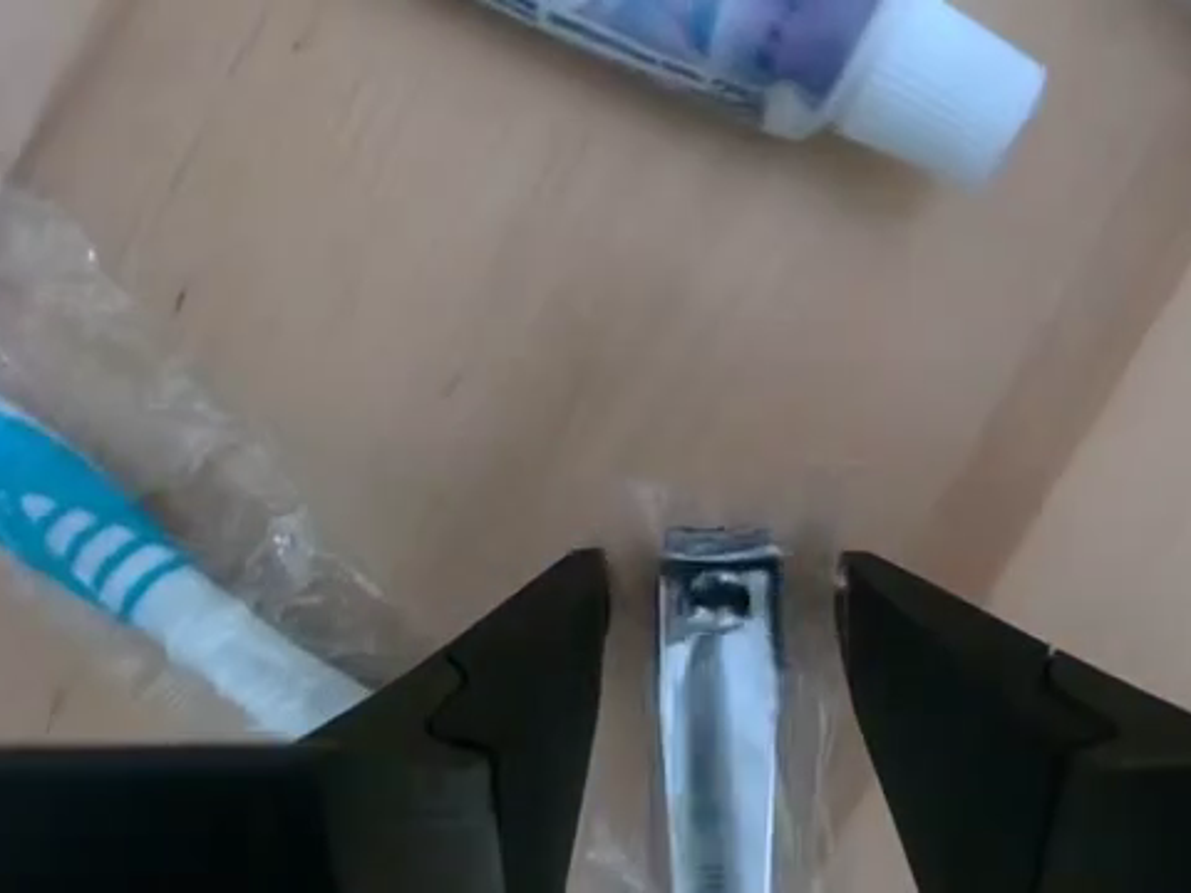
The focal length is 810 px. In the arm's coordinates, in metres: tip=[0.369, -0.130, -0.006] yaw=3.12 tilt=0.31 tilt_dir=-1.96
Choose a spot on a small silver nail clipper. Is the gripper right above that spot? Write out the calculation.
Small silver nail clipper: pixel (710, 723)
Going straight down, the gripper lands at: (725, 593)
Offset right in the picture ≈ -0.003 m
Offset up in the picture ≈ -0.017 m
Picture right, in the arm's axes = (cos(yaw), sin(yaw)) = (cos(3.12), sin(3.12)) = (-1.000, 0.022)
Picture up, in the arm's axes = (-sin(yaw), cos(yaw)) = (-0.022, -1.000)
Move = offset right * picture right + offset up * picture up = -0.003 * (-1.000, 0.022) + (-0.017) * (-0.022, -1.000) = (0.003, 0.017) m
Goal = tip + move = (0.369, -0.130) + (0.003, 0.017) = (0.372, -0.113) m
Distance to move = sqrt(0.003^2 + 0.017^2) = 0.017 m
Lined up (within 0.02 m)? 0.017 < 0.02, so yes
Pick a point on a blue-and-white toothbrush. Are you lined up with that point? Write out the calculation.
Blue-and-white toothbrush: pixel (38, 509)
Going straight down, the gripper lands at: (725, 593)
Offset right in the picture ≈ -0.082 m
Offset up in the picture ≈ 0.014 m
Picture right, in the arm's axes = (cos(yaw), sin(yaw)) = (cos(3.12), sin(3.12)) = (-1.000, 0.022)
Picture up, in the arm's axes = (-sin(yaw), cos(yaw)) = (-0.022, -1.000)
Move = offset right * picture right + offset up * picture up = -0.082 * (-1.000, 0.022) + 0.014 * (-0.022, -1.000) = (0.082, -0.016) m
Goal = tip + move = (0.369, -0.130) + (0.082, -0.016) = (0.451, -0.146) m
Distance to move = sqrt(0.082^2 + (-0.016)^2) = 0.084 m
Lined up (within 0.02 m)? 0.084 >= 0.02, so no
